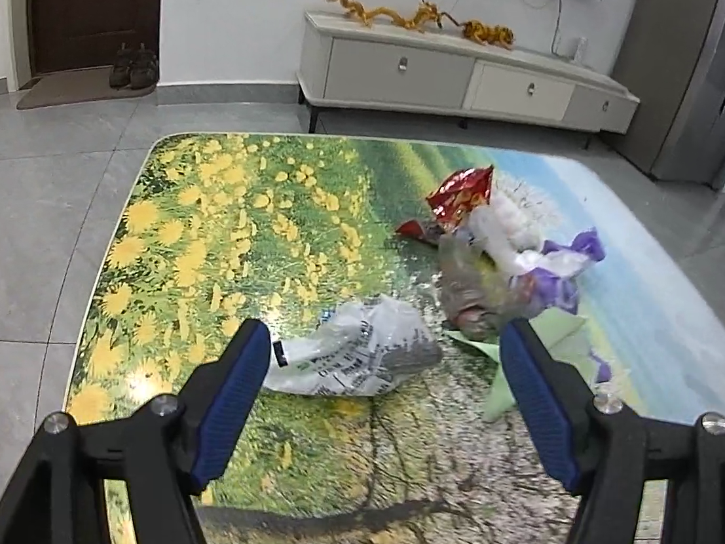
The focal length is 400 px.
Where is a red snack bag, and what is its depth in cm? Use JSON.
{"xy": [465, 187], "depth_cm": 32.7}
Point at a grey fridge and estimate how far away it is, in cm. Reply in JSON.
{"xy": [695, 52], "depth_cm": 152.5}
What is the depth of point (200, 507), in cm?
14.1
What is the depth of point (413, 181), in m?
0.41
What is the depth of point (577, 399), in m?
0.07
